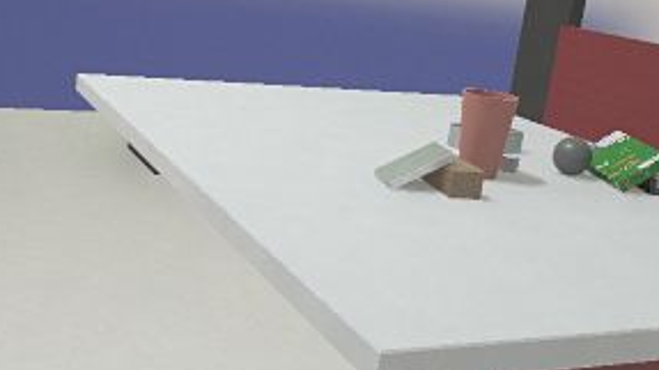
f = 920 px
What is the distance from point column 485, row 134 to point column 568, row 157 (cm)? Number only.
15.8
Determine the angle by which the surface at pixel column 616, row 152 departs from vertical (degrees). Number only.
53
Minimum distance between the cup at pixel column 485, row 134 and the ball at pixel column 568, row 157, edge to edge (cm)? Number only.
10.3
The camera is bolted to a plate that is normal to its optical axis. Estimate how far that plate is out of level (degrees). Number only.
76
